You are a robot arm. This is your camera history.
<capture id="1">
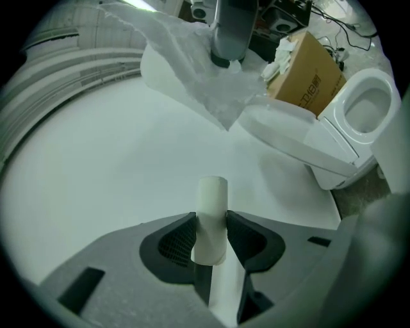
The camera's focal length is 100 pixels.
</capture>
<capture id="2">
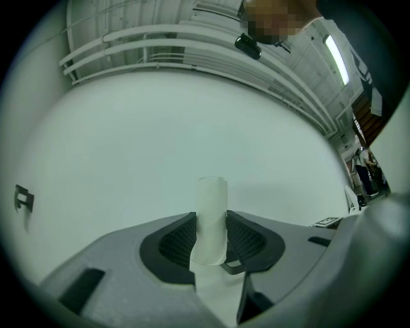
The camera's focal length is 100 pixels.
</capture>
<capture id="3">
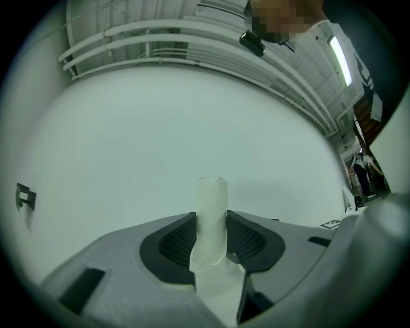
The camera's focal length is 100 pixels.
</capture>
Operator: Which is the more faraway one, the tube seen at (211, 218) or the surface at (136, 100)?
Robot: the surface at (136, 100)
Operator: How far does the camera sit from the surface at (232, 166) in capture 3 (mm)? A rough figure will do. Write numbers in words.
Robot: three hundred eighty-two millimetres
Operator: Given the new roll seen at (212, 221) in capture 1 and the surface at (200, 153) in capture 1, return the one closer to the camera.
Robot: the new roll seen at (212, 221) in capture 1
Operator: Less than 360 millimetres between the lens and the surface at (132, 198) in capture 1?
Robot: yep
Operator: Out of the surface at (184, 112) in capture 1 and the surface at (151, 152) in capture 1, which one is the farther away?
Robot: the surface at (184, 112) in capture 1
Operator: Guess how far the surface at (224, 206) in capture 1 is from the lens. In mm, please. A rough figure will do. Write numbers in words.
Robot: one hundred eight millimetres
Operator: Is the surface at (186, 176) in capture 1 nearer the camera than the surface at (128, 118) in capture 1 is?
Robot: yep
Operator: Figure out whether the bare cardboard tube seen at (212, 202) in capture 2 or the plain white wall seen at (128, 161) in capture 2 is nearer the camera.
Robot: the bare cardboard tube
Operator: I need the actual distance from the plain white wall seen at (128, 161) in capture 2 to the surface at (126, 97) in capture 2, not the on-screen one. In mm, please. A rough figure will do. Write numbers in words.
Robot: four hundred ninety-eight millimetres
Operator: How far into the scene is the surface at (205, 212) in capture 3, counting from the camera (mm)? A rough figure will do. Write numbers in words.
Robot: one hundred six millimetres
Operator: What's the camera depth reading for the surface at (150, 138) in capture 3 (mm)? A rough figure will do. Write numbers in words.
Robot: three hundred forty millimetres
